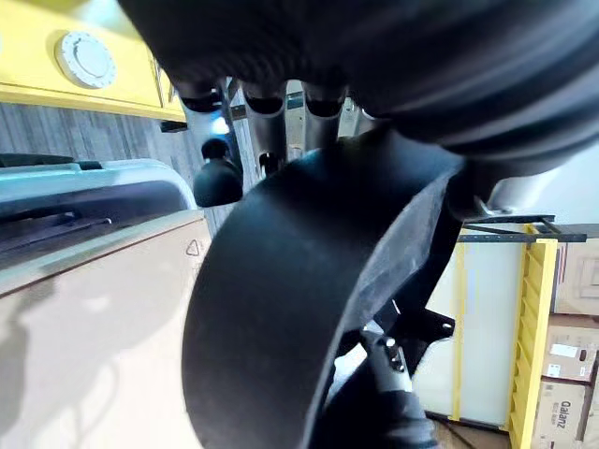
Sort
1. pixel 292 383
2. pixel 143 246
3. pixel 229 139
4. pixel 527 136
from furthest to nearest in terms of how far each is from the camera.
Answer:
pixel 143 246
pixel 229 139
pixel 292 383
pixel 527 136

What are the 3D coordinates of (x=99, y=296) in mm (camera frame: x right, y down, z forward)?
(-165, 44, 237)

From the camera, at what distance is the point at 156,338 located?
280 millimetres

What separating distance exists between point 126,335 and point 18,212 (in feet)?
0.444

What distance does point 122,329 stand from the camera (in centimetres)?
25.0

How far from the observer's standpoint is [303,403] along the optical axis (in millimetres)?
81

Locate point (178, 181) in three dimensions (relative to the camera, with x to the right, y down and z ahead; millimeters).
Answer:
(-156, -74, 363)

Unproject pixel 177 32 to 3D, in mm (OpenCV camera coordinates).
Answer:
(-28, -46, 65)

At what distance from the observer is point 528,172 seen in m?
0.081

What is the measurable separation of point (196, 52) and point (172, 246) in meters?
0.267

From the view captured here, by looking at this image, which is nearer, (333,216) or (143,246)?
(333,216)

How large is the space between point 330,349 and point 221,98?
9.7cm

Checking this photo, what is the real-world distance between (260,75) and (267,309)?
66mm

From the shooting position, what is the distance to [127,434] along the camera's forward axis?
25.4 centimetres

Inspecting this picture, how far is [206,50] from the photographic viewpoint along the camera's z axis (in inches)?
2.77

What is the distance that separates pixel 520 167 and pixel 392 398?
0.457 feet

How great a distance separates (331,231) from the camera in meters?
0.086

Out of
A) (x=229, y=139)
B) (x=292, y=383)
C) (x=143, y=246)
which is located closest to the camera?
(x=292, y=383)

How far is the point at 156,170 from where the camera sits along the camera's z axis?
331 mm

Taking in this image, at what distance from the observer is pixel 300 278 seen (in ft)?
0.290

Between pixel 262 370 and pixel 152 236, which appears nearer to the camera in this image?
pixel 262 370

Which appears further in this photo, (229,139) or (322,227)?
(229,139)

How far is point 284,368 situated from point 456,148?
73 millimetres
